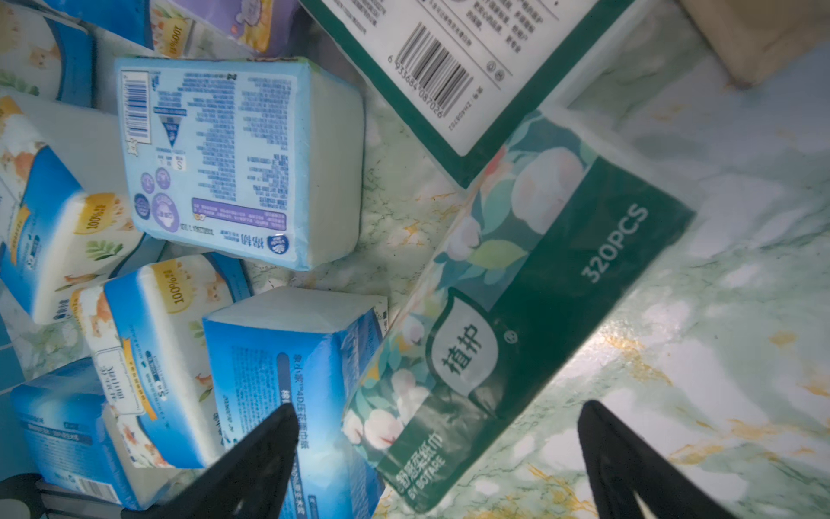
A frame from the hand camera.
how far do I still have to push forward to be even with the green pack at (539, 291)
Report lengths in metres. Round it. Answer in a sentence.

Depth-wise, along the approach, the green pack at (539, 291) lies in front of the fingers by 0.01 metres.

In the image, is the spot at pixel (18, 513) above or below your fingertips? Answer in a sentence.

The spot at pixel (18, 513) appears below the fingertips in the image.

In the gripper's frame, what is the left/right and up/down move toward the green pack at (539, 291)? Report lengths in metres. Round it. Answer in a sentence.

In the gripper's own frame, pointing the fingers straight at the green pack at (539, 291) calls for a shift of 0.03 metres to the right and 0.04 metres up.

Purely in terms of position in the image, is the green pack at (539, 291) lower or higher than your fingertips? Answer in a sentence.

In the image, the green pack at (539, 291) appears higher than the fingertips.

